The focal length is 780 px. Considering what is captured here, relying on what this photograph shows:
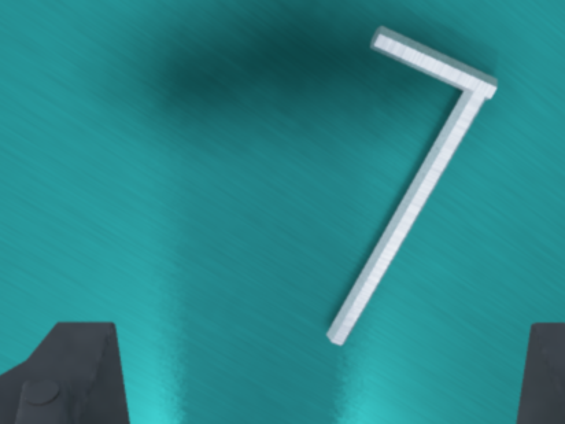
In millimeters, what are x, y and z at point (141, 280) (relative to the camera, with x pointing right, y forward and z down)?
(-38, 214, 18)

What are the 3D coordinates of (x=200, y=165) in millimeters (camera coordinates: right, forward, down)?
(-21, 198, -12)

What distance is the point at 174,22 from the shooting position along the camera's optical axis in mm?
181

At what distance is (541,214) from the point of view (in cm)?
20.3

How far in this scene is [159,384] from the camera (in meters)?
0.230

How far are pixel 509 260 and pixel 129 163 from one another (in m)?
0.104

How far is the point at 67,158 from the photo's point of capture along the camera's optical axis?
19.7 cm

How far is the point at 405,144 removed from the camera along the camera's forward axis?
19.5 centimetres

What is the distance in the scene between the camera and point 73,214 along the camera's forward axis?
0.205 meters

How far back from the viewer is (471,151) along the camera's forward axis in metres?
0.195

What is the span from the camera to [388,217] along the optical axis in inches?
8.04

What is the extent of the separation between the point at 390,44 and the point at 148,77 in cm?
5.8
